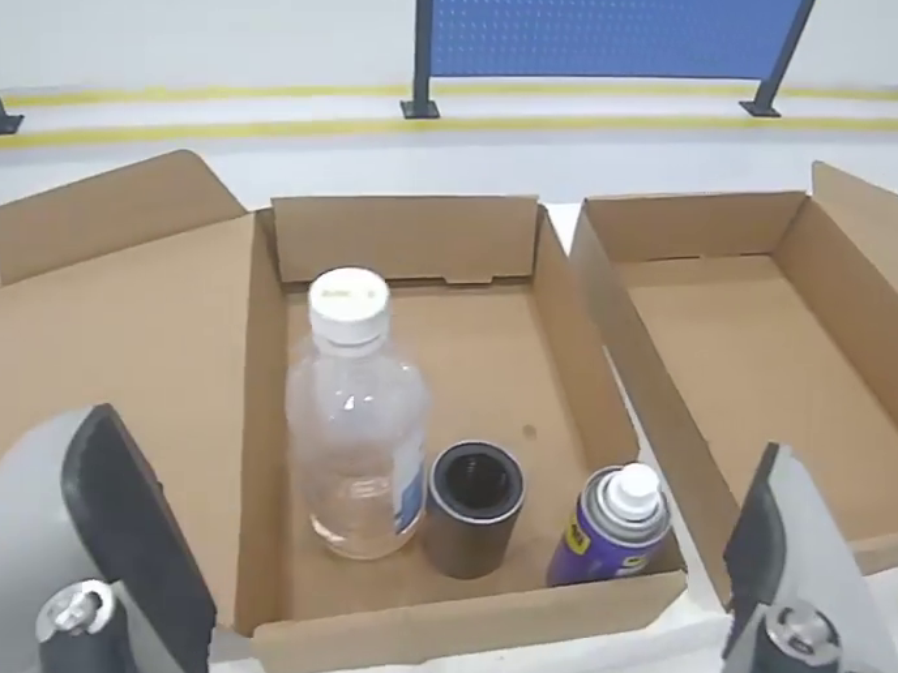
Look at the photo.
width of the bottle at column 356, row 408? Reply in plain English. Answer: Around 2.4 in across.
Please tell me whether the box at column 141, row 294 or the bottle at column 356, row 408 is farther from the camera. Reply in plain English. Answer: The box, by depth.
